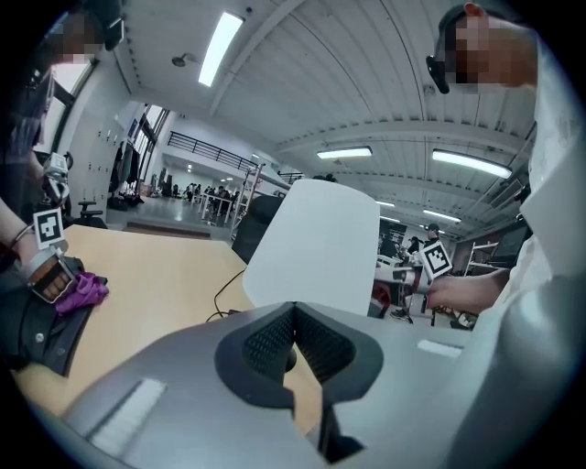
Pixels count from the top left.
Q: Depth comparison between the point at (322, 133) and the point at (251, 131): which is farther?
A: It would be the point at (251, 131).
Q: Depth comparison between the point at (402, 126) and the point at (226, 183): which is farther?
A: It would be the point at (226, 183).
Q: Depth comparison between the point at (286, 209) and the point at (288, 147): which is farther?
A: It would be the point at (288, 147).
